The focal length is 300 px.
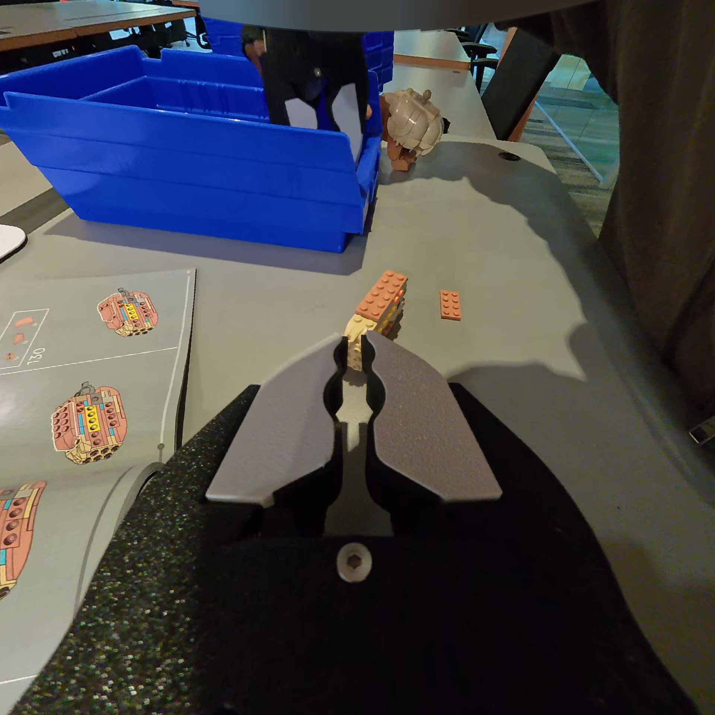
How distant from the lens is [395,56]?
4.294 feet

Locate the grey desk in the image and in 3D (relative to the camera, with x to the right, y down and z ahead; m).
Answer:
[270, 252], at (-0.084, -0.101, 0.289)

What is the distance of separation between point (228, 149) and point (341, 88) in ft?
0.443

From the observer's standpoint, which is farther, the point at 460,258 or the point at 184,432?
the point at 460,258

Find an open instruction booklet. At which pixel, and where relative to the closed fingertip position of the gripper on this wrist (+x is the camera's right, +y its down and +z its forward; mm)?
(97,348), offset (-176, 3, 60)

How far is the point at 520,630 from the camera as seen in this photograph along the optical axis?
4.3 cm

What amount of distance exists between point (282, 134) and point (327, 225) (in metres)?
0.073

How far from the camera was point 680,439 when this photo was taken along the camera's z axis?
0.191 metres

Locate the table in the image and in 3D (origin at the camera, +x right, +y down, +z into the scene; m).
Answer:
(483, 240), at (0.138, -0.128, 0.327)

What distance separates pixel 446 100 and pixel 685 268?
3.589ft

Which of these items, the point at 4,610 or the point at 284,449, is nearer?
the point at 284,449

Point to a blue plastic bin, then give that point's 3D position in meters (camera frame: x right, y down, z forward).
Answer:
[201, 186], at (-0.131, -0.144, 0.251)

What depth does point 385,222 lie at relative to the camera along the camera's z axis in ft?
1.109

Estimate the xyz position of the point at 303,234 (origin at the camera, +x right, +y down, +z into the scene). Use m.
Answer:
(-0.050, -0.114, 0.278)

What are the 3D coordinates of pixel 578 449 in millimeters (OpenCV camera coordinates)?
(135, 56, 183)

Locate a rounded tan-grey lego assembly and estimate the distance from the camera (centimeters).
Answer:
(412, 123), 36.9 centimeters

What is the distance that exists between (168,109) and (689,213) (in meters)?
0.531

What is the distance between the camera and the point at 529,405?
20.0 centimetres

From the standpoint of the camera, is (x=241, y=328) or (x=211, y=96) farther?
(x=211, y=96)

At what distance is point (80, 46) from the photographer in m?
1.578

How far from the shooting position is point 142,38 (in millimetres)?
2011

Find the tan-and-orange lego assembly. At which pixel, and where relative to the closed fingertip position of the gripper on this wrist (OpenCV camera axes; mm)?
(381, 309), offset (16, -21, 44)

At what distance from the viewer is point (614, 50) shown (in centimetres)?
25.4
